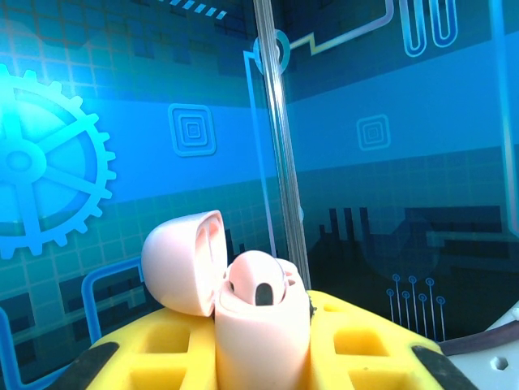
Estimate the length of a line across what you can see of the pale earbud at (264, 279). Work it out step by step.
Real size ≈ 1.4 cm
Edges: (229, 271), (286, 285)
Size in pixels = √((286 − 229)² + (285 − 271)²) = 59 px
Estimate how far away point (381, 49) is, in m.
0.687
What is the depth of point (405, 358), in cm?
6.2
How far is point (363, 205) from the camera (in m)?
0.771
